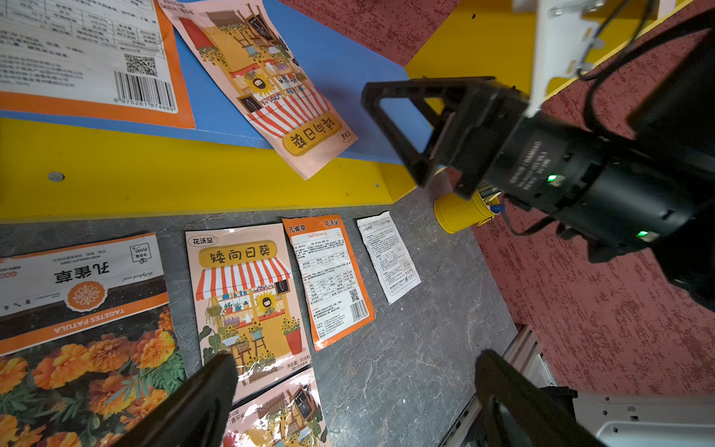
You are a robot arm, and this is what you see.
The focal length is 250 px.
The horizontal and vertical correction to target the sheet at (227, 30) is 12 centimetres to the left and 13 centimetres up.
Looking down the gripper's axis, the fingertips are behind the sheet at (227, 30) by 22 centimetres.
